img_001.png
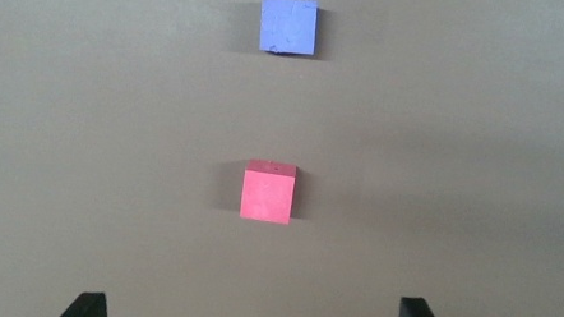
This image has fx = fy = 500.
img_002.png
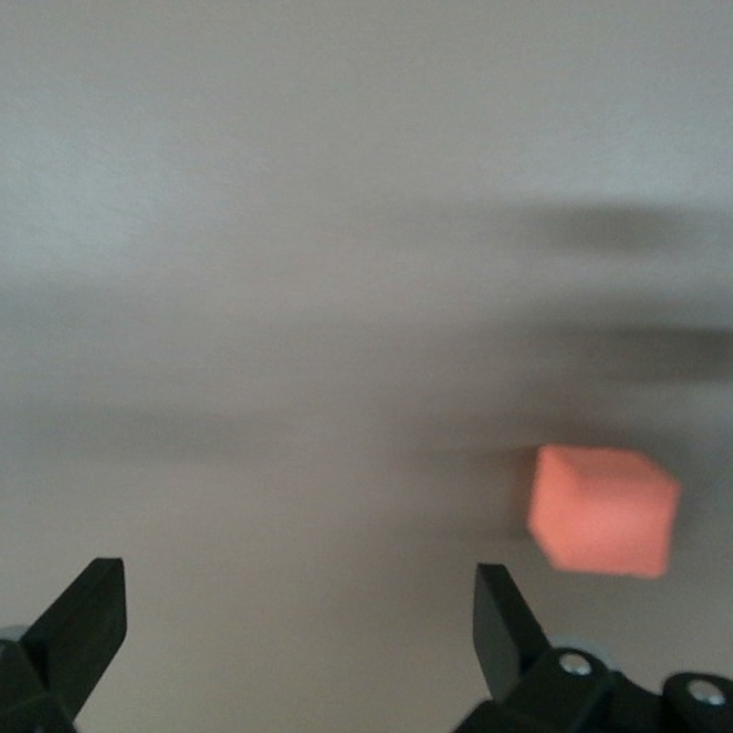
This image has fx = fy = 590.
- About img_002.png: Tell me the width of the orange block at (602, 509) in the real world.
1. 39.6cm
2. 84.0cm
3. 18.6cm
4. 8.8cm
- 4
